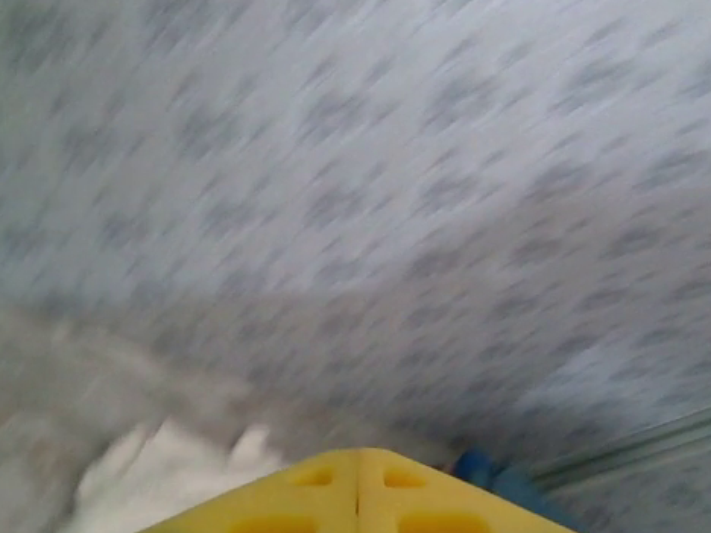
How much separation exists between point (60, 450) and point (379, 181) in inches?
14.45

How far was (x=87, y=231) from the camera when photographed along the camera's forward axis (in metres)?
0.482

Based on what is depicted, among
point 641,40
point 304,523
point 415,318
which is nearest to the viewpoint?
point 304,523

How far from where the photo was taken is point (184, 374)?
25.52 inches

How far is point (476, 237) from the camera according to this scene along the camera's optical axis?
0.508 meters

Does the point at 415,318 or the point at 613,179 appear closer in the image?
the point at 613,179

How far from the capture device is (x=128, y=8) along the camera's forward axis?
1.102 ft

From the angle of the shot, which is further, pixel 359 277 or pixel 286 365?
pixel 286 365

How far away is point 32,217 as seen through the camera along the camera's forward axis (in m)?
0.466

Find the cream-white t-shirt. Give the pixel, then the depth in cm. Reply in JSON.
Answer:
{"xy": [160, 477], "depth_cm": 57.3}

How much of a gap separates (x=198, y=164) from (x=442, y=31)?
195 mm

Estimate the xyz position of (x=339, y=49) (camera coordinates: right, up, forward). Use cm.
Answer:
(-1.0, 13.3, 36.3)

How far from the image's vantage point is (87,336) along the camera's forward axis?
592 mm

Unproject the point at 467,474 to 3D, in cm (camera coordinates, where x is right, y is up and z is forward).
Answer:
(14.4, -26.9, 77.4)

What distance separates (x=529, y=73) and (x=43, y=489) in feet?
1.650

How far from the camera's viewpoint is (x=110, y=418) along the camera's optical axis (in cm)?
56.7

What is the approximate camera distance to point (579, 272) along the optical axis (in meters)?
0.554

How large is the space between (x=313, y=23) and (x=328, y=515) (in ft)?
1.077
